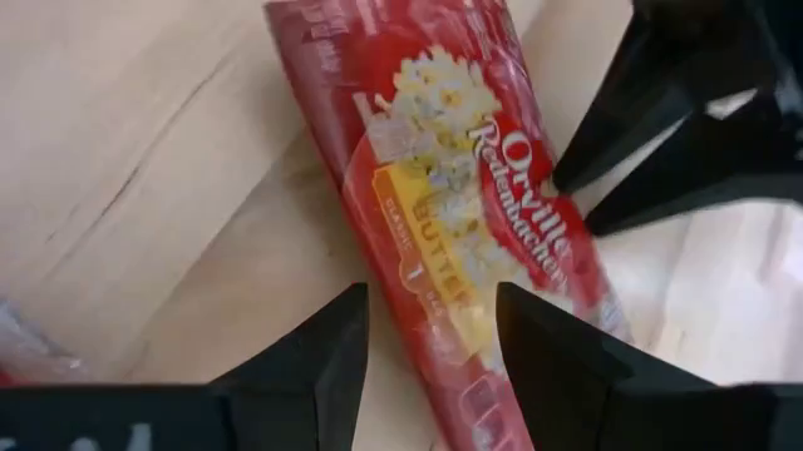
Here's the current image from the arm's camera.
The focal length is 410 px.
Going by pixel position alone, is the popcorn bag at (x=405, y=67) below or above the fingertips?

above

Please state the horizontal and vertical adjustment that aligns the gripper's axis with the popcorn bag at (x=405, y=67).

0.008 m to the left, then 0.058 m up

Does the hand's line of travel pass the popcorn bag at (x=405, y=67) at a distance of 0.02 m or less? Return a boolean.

false

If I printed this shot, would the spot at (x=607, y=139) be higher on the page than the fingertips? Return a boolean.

true

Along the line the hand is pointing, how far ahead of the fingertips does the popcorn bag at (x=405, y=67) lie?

~0.039 m

